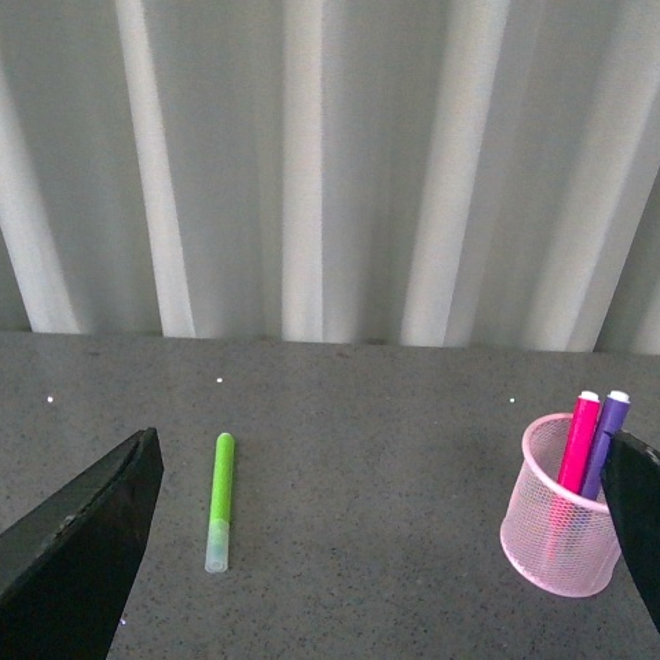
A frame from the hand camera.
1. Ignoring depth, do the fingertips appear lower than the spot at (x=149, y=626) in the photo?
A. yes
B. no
B.
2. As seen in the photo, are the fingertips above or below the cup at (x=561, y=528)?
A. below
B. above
B.
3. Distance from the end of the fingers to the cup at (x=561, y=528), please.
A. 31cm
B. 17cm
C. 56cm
A.
